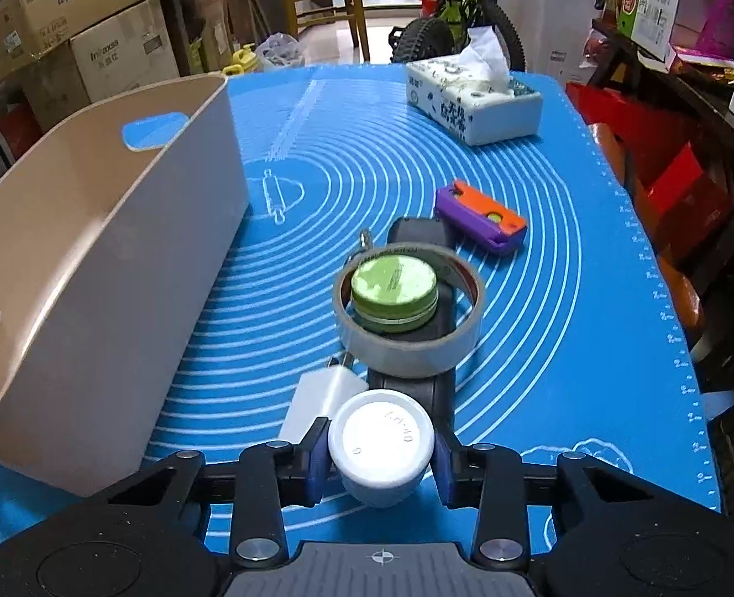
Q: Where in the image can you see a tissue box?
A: (473, 99)
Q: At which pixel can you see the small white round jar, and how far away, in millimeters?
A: (381, 447), 120 mm
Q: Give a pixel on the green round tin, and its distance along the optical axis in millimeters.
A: (393, 293), 222 mm
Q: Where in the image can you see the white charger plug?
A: (324, 397)
